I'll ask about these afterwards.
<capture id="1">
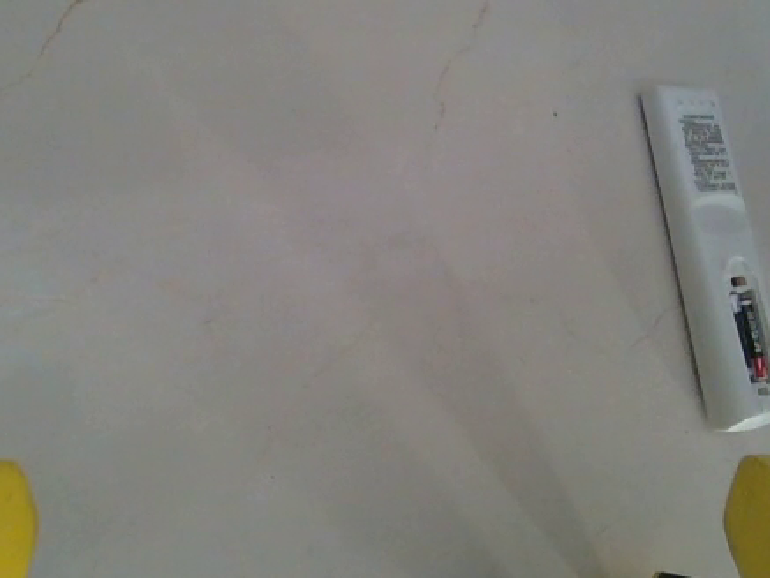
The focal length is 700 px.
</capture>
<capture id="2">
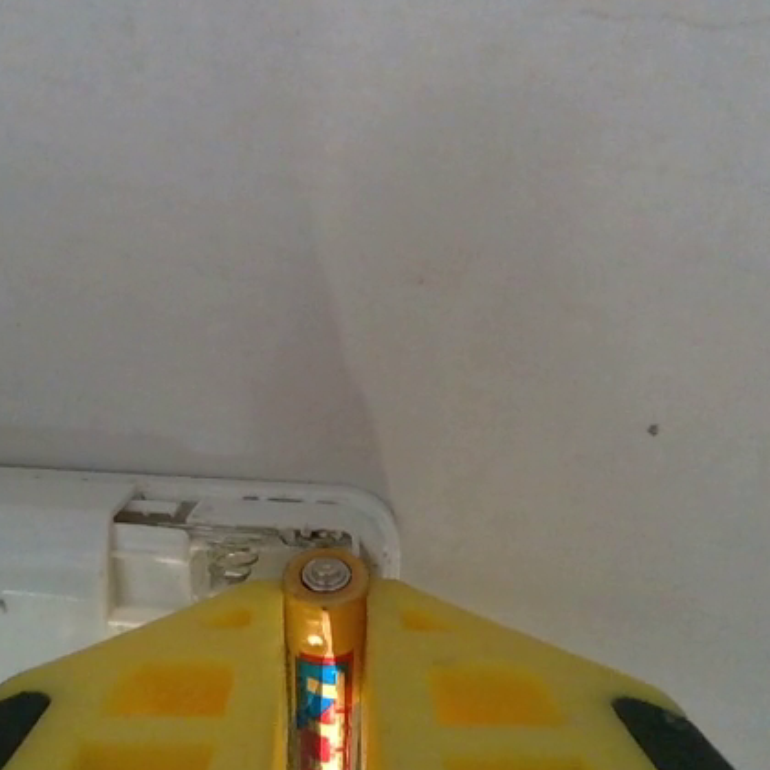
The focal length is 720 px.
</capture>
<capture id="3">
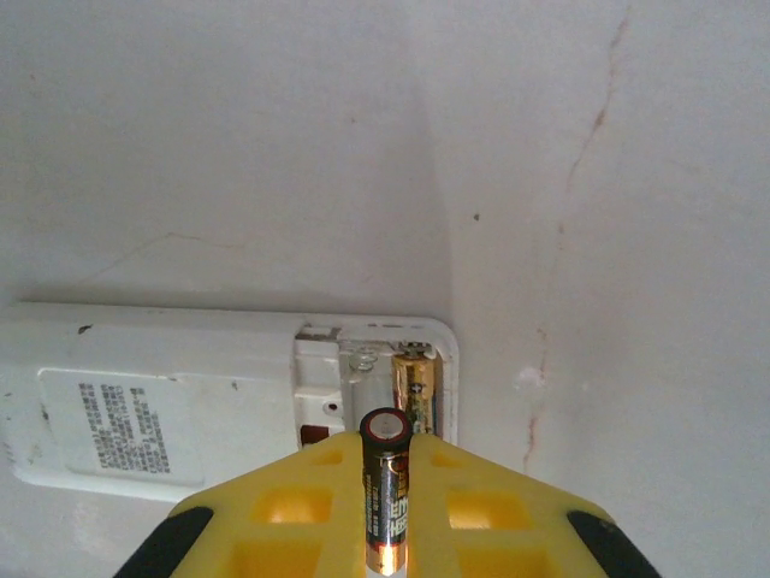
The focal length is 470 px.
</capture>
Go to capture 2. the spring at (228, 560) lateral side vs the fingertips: left
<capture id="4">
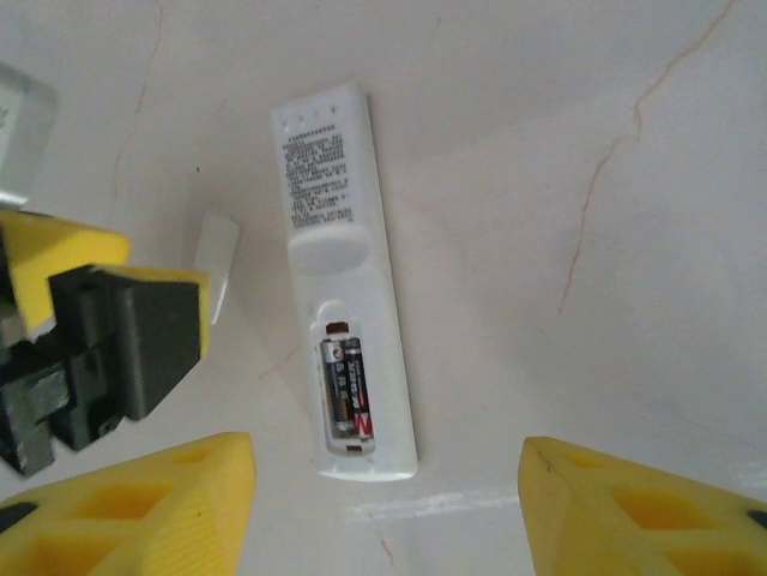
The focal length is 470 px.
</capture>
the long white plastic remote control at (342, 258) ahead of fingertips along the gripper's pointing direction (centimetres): 12.5
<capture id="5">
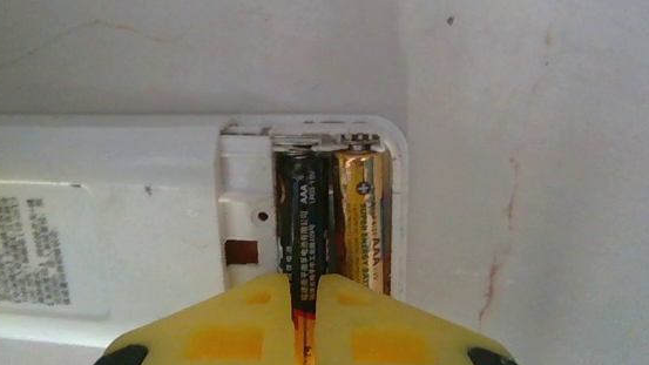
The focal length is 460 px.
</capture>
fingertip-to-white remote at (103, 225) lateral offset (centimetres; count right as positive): -4.1
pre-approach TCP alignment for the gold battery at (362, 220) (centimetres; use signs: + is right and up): (+1.0, +1.8)
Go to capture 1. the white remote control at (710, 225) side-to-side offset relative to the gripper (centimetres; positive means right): +17.3
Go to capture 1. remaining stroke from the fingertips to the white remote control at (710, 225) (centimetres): 25.4
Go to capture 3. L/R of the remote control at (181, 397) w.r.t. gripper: left
